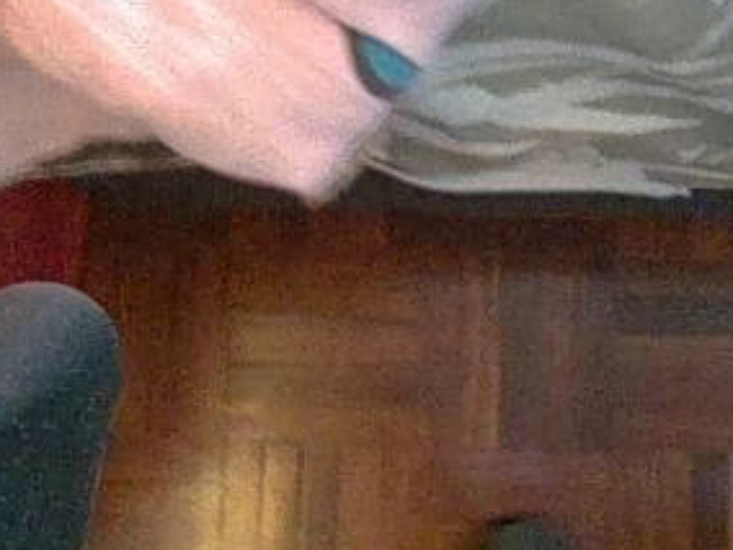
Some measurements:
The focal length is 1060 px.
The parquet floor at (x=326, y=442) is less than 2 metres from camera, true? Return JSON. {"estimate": true}
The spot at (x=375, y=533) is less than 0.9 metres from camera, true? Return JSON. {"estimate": true}
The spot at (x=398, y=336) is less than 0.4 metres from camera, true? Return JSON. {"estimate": false}
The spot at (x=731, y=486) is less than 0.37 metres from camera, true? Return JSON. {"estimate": false}
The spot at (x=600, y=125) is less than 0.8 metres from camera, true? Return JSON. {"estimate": true}
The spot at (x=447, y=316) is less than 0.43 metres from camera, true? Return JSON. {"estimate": false}
